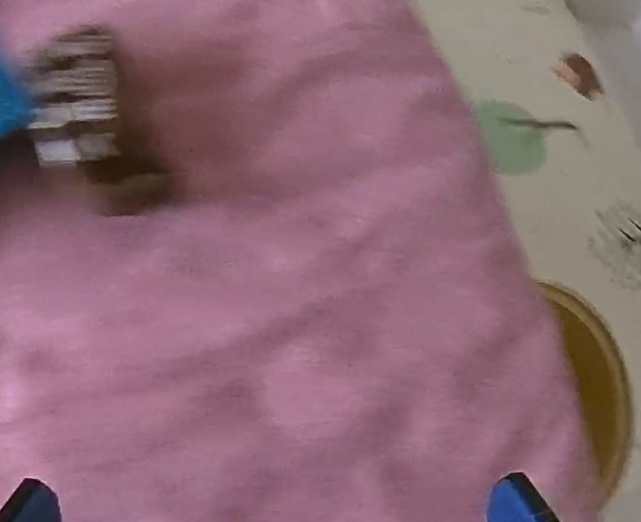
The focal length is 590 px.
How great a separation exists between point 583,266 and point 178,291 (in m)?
0.926

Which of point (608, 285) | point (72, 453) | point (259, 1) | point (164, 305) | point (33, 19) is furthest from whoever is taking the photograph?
point (608, 285)

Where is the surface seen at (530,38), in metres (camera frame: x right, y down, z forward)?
(0.449, -0.480, 1.133)

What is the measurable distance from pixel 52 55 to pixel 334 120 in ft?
0.450

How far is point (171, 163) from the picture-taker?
25.1 cm

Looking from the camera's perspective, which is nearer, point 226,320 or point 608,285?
point 226,320

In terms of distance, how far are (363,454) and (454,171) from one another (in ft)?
0.509

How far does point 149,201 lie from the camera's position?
22.6 centimetres

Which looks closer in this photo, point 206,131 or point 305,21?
point 206,131

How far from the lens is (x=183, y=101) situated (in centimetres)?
26.3

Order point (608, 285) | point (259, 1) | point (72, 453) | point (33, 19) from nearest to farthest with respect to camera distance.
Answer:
point (72, 453) < point (33, 19) < point (259, 1) < point (608, 285)

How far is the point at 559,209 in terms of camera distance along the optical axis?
1.009m

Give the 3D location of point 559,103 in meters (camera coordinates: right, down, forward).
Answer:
(0.488, -0.328, 1.097)

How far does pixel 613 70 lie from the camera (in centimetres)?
122.0

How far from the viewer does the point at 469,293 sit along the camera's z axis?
0.924 feet

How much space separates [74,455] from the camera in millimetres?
201

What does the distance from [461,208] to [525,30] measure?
1.028 metres

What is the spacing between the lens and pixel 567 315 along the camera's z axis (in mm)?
626

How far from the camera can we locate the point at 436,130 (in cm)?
31.0

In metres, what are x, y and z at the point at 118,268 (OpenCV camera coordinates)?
(-0.082, 0.002, 0.230)

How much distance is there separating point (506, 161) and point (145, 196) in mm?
888

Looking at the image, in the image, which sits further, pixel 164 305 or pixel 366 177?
pixel 366 177

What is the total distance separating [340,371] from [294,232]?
0.064 metres
